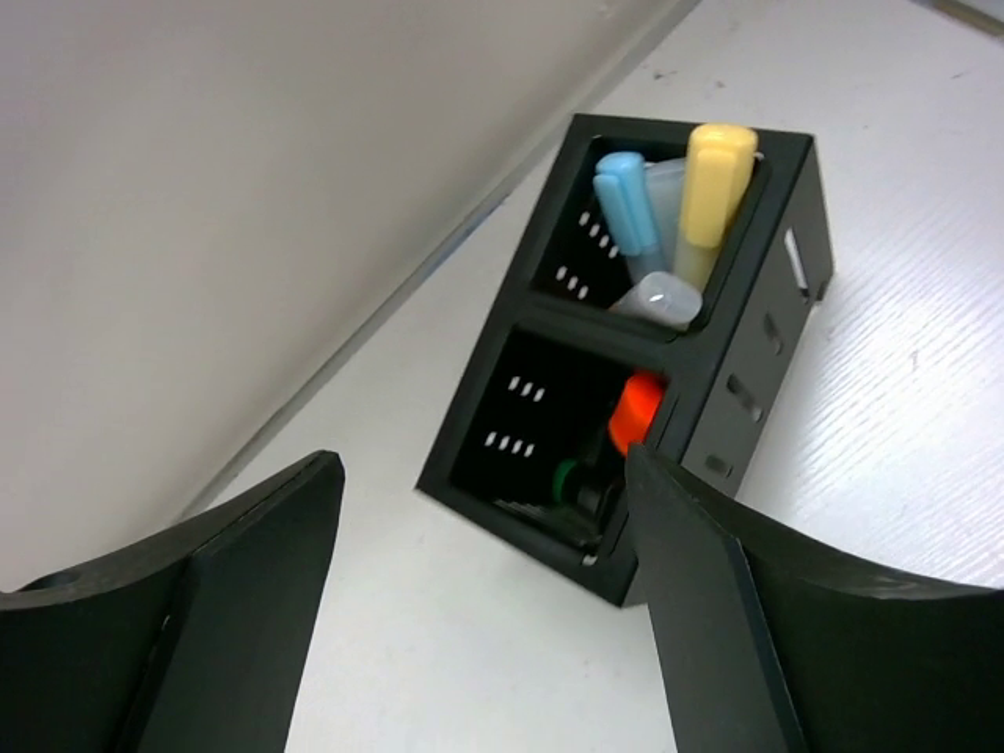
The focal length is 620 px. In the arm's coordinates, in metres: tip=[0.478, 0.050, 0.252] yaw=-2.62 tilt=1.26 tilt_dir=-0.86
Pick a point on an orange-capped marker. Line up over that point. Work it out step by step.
Orange-capped marker: pixel (643, 392)
Where the gripper would land: (714, 534)
Gap right in the picture ≈ 0.005 m (measured parallel to the ground, though from here the point appears left of the landing spot)
Gap up in the picture ≈ 0.048 m
Picture right, in the arm's axes = (cos(yaw), sin(yaw)) = (cos(-2.62), sin(-2.62)) = (-0.867, -0.498)
Picture up, in the arm's axes = (-sin(yaw), cos(yaw)) = (0.498, -0.867)
Move = gap right × picture right + gap up × picture up = 0.005 × (-0.867, -0.498) + 0.048 × (0.498, -0.867) = (0.020, -0.044) m
New position = tip + move = (0.478, 0.050) + (0.020, -0.044) = (0.498, 0.006) m
Distance to move = √(0.020² + (-0.044)²) = 0.048 m
Already lined up (within 0.02 m)? 0.048 ≥ 0.02, so no
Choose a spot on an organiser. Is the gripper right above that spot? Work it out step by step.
Organiser: pixel (524, 461)
Where the gripper would land: (714, 534)
Gap right in the picture ≈ -0.074 m
Gap up in the picture ≈ 0.036 m
Picture right, in the arm's axes = (cos(yaw), sin(yaw)) = (cos(-2.62), sin(-2.62)) = (-0.867, -0.498)
Picture up, in the arm's axes = (-sin(yaw), cos(yaw)) = (0.498, -0.867)
Move = gap right × picture right + gap up × picture up = -0.074 × (-0.867, -0.498) + 0.036 × (0.498, -0.867) = (0.082, 0.006) m
New position = tip + move = (0.478, 0.050) + (0.082, 0.006) = (0.560, 0.056) m
Distance to move = √(0.082² + 0.006²) = 0.082 m
Lined up (within 0.02 m)? 0.082 ≥ 0.02, so no
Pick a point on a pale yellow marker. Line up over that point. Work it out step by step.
Pale yellow marker: pixel (719, 149)
Where the gripper would land: (714, 534)
Gap right in the picture ≈ 0.053 m
Gap up in the picture ≈ 0.121 m
Picture right, in the arm's axes = (cos(yaw), sin(yaw)) = (cos(-2.62), sin(-2.62)) = (-0.867, -0.498)
Picture up, in the arm's axes = (-sin(yaw), cos(yaw)) = (0.498, -0.867)
Move = gap right × picture right + gap up × picture up = 0.053 × (-0.867, -0.498) + 0.121 × (0.498, -0.867) = (0.014, -0.131) m
New position = tip + move = (0.478, 0.050) + (0.014, -0.131) = (0.492, -0.081) m
Distance to move = √(0.014² + (-0.131)²) = 0.132 m
Already lined up (within 0.02 m)? 0.132 ≥ 0.02, so no
